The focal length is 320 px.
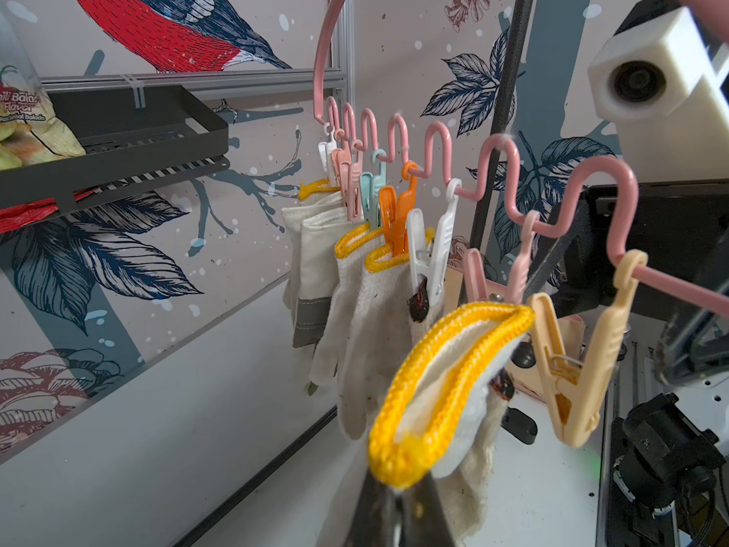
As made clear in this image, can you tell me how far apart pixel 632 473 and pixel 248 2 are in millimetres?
929

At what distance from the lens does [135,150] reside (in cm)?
38.0

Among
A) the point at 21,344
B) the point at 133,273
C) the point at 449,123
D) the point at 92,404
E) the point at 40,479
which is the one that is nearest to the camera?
the point at 40,479

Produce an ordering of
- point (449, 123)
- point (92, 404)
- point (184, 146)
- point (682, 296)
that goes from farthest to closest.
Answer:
1. point (449, 123)
2. point (92, 404)
3. point (184, 146)
4. point (682, 296)

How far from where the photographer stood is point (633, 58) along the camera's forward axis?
0.397 ft

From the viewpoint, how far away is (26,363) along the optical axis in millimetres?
524

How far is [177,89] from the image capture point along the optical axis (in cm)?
49.4

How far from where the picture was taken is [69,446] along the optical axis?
0.506 meters

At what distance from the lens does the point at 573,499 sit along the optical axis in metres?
0.425

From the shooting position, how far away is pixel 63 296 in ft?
1.763

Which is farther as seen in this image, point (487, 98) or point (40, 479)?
point (487, 98)

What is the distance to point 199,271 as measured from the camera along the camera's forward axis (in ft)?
2.301

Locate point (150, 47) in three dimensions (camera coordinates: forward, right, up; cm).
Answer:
(50.9, -32.3, 32.3)

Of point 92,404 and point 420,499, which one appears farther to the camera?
point 92,404

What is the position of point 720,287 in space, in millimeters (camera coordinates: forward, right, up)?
(102, 126, -5)

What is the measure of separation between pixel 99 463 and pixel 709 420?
2.542 ft

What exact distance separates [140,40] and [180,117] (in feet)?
0.367

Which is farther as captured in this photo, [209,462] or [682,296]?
[209,462]

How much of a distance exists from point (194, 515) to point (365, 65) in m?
0.835

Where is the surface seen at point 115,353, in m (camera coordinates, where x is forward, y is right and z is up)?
(0.614, -0.436, -0.132)

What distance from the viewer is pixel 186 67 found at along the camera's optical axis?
55.6 cm

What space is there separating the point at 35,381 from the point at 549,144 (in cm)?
94.1

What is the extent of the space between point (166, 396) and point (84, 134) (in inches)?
14.94
